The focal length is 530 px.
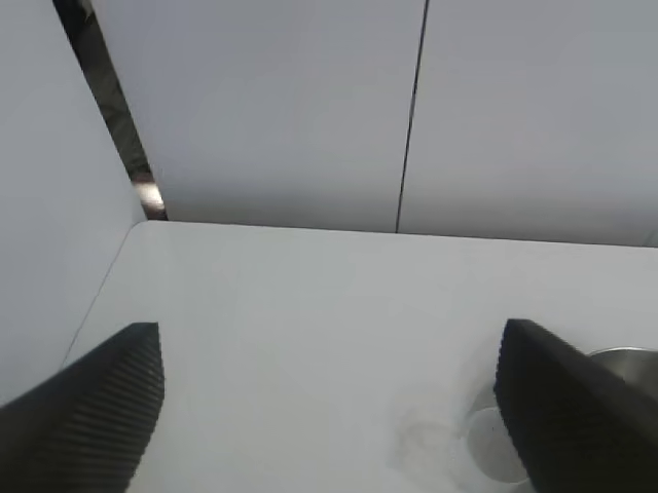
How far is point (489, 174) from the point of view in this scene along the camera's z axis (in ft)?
2.489

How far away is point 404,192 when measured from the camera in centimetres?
79.5

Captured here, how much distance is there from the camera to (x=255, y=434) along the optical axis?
0.583 metres

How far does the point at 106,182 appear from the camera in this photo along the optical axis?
71.2cm

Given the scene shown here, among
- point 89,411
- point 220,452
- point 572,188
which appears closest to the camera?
point 89,411

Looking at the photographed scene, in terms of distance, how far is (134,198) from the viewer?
2.629 feet

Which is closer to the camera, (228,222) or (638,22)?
(638,22)

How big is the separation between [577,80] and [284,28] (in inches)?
13.82

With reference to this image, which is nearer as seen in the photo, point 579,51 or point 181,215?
point 579,51

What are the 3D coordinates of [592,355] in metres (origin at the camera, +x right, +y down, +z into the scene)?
(0.269, 0.129, 0.561)

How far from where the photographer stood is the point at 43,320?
1.929 feet

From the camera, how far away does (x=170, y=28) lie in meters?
0.608

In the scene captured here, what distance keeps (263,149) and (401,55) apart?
23.0 centimetres

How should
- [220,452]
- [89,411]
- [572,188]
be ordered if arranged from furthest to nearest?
[572,188] → [220,452] → [89,411]

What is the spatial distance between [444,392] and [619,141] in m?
0.402

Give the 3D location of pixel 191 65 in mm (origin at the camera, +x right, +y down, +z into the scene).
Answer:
(-173, -202, 644)

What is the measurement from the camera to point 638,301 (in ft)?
2.338

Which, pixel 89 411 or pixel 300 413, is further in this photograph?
pixel 300 413

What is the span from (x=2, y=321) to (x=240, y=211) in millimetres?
378

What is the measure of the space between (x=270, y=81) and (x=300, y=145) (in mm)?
105

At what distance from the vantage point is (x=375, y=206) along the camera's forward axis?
81.6cm

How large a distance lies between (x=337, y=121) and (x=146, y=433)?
24.21 inches

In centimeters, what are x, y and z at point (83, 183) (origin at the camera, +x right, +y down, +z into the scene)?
(-30.9, -6.1, 65.7)
